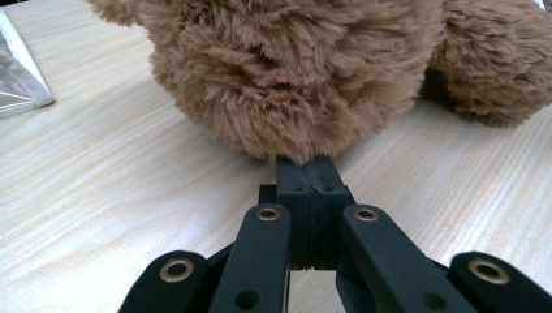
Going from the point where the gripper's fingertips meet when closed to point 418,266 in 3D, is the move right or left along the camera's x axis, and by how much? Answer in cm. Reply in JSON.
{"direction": "right", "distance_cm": 1.8}

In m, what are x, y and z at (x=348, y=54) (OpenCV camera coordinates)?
(0.022, -0.032, 0.088)

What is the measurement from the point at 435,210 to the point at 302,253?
0.286ft

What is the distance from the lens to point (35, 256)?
0.397 feet

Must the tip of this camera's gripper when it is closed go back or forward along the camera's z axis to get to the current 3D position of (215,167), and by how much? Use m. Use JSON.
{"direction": "forward", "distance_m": 0.040}

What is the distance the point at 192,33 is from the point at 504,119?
7.12 inches

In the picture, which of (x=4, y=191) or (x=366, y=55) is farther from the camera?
(x=4, y=191)

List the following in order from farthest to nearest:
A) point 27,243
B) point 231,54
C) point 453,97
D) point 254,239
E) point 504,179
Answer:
point 453,97
point 504,179
point 27,243
point 231,54
point 254,239

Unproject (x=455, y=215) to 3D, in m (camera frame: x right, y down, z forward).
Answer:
(0.085, 0.028, 0.133)

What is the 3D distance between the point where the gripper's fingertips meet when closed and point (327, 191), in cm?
3.0

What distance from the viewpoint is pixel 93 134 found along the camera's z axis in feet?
0.56

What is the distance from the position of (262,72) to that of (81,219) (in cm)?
11.3

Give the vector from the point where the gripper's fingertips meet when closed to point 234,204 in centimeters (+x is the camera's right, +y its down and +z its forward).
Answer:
(-3.0, 1.6, 2.5)

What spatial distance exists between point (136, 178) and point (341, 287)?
0.393ft

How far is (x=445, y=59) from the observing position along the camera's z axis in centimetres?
15.1

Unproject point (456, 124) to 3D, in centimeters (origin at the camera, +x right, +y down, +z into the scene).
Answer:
(11.3, -2.0, 17.6)

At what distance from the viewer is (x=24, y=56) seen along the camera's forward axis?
225 millimetres

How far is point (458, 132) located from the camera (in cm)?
17.1

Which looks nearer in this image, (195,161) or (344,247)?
(344,247)

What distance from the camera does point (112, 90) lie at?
0.20 metres

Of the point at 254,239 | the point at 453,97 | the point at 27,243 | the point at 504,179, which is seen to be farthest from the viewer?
the point at 453,97

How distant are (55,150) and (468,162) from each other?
0.23 metres

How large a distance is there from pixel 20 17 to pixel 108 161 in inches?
10.20

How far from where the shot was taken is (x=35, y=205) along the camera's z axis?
0.14 m

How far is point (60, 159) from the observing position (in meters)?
0.16

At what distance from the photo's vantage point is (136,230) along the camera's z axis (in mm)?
129

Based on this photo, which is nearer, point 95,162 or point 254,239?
point 254,239
